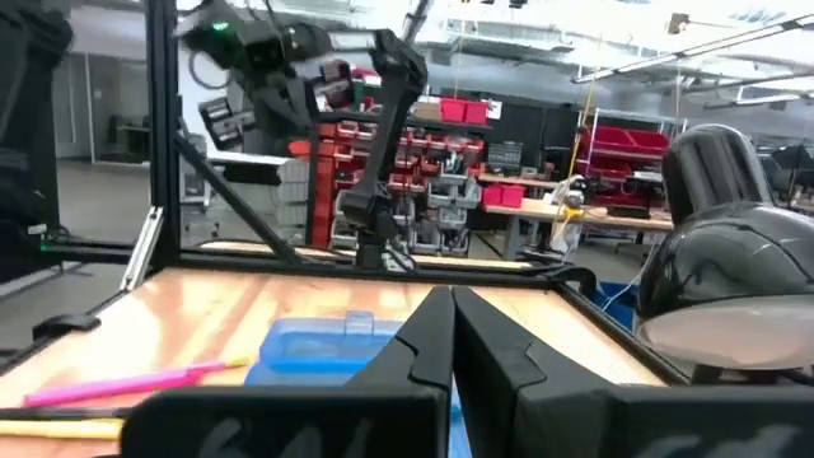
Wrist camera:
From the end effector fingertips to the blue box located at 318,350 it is 0.381 m.
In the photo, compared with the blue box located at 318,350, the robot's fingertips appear higher.
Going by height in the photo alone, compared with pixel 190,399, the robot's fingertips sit higher.
